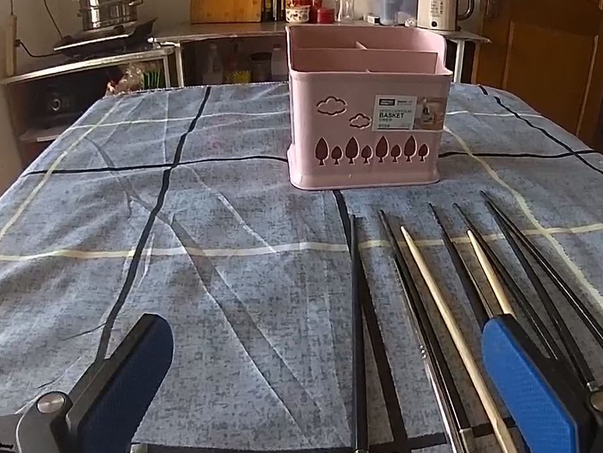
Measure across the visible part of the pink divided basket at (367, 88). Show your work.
Physical size ≈ 14.0 cm
Edge pixels: (290, 107), (445, 106)
Apparent size = √((445 - 290)² + (107 - 106)²) = 155 px
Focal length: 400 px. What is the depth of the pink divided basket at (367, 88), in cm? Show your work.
Depth = focal length × physical size / apparent size = 400 × 14.0 / 155 = 36.1 cm
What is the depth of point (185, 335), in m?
0.216
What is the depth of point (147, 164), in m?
0.403
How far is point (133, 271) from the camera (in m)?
0.260
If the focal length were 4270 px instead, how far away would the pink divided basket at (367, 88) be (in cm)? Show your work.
Depth = focal length × physical size / apparent size = 4270 × 14.0 / 155 = 385.7 cm
